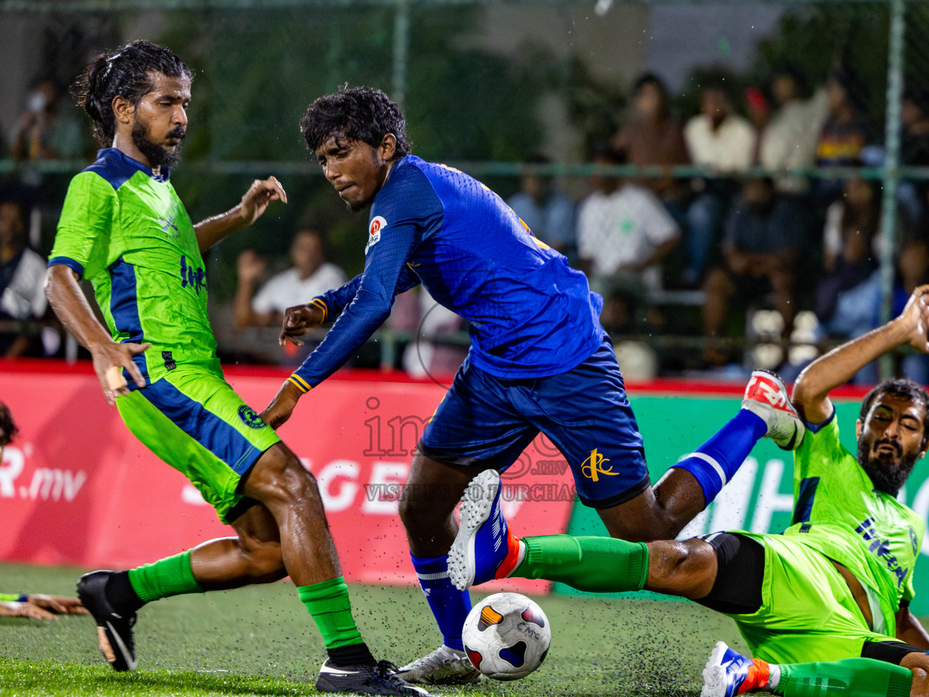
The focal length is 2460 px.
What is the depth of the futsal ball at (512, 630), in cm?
829.7
